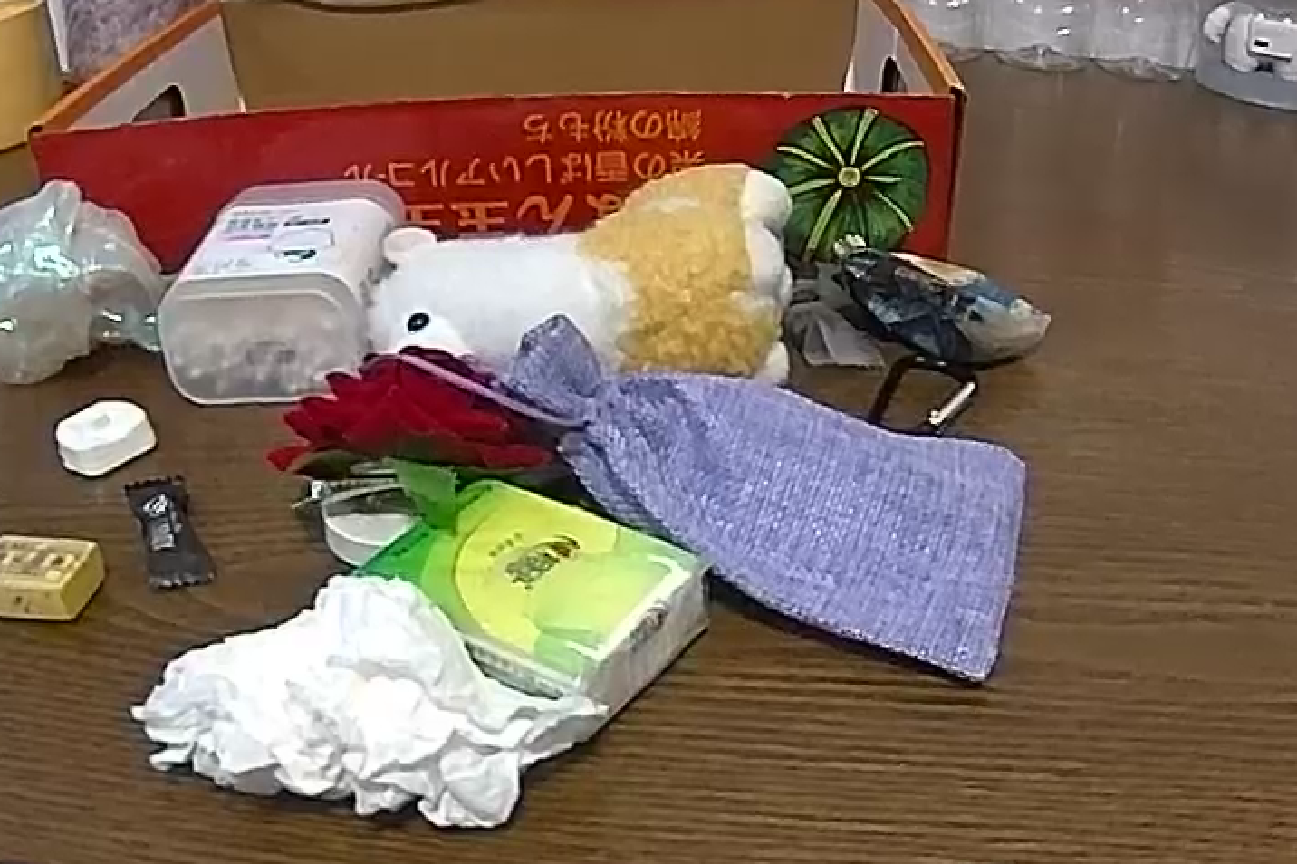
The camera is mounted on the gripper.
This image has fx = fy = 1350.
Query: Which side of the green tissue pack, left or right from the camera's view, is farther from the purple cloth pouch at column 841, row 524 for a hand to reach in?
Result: left
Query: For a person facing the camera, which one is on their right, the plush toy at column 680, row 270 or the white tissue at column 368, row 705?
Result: the white tissue
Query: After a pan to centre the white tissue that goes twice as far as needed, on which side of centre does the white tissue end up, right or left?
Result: right
